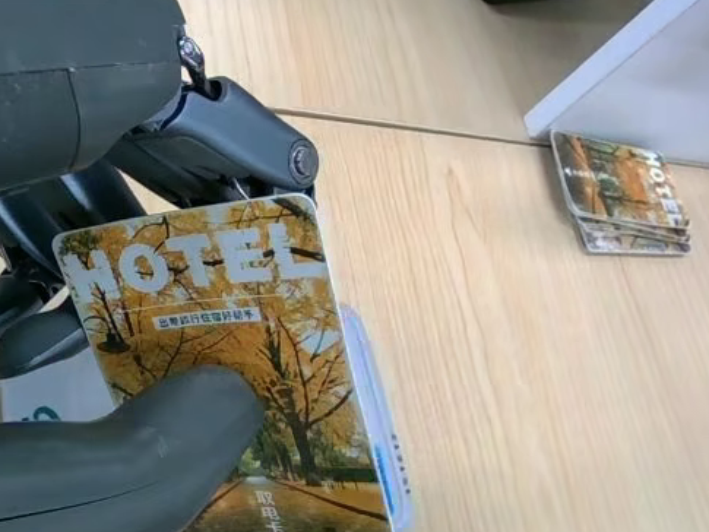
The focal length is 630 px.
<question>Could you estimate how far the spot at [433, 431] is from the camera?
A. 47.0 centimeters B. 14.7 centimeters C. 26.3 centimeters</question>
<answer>C.</answer>
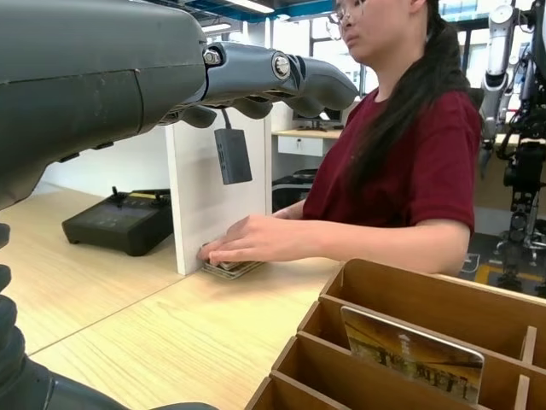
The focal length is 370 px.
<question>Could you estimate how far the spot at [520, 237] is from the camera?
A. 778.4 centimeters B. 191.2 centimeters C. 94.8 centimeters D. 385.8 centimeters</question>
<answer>B.</answer>
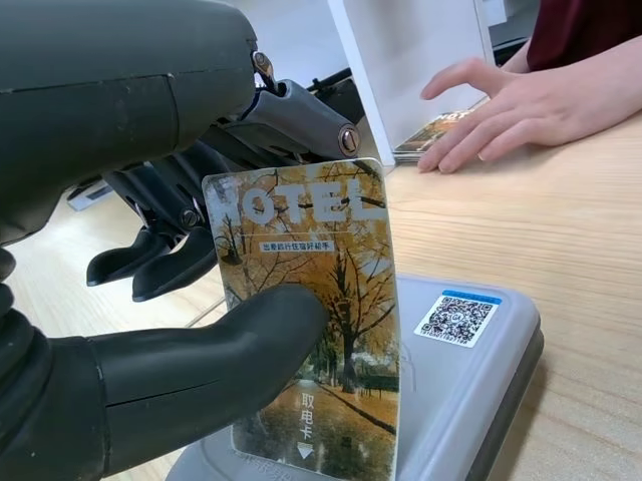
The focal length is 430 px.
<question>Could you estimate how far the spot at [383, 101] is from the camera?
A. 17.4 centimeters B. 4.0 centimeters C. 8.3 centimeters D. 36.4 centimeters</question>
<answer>D.</answer>
